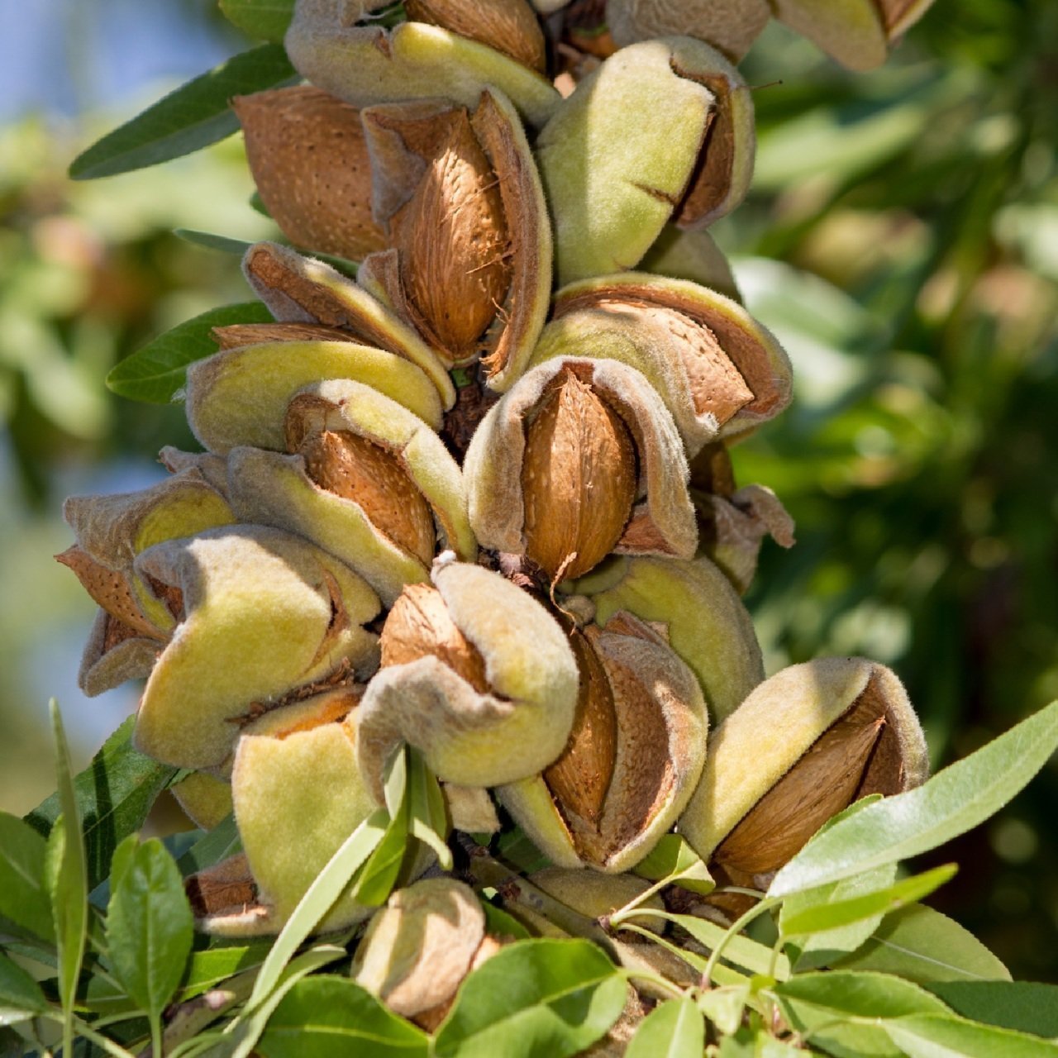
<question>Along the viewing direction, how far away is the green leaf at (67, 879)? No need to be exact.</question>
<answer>27 cm</answer>
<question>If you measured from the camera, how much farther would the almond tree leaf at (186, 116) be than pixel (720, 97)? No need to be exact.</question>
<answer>5 cm</answer>
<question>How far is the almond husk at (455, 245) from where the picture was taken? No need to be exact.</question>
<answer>31 cm</answer>
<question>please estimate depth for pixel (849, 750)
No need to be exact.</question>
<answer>31 cm</answer>
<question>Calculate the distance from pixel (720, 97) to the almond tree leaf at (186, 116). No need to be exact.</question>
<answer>11 cm</answer>
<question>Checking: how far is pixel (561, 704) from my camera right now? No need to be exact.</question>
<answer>28 cm</answer>
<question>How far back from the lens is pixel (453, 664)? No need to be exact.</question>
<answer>28 cm</answer>
